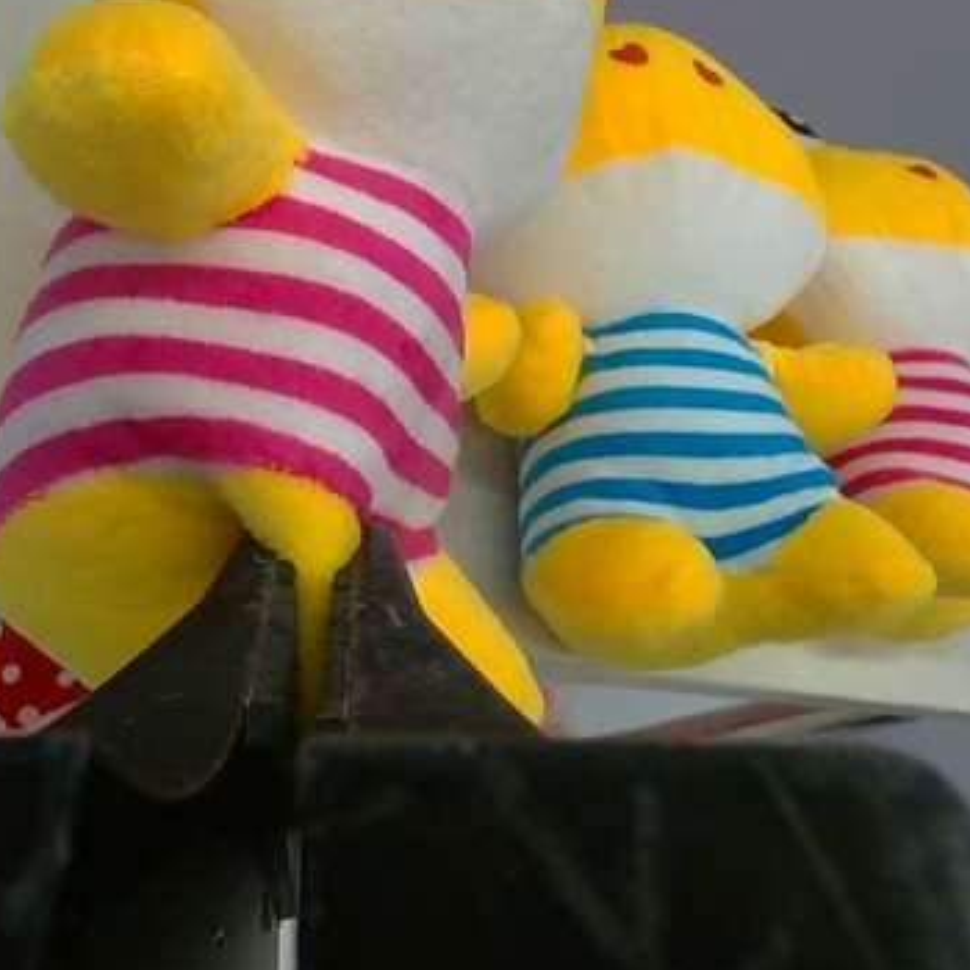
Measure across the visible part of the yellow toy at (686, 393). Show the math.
Physical span ≈ 16.7 cm
Edges: (614, 30), (737, 647)
Span in the image = √((737 - 614)² + (647 - 30)²) = 629 px
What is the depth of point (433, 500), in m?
0.156
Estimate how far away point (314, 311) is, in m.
0.138
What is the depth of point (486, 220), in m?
0.171
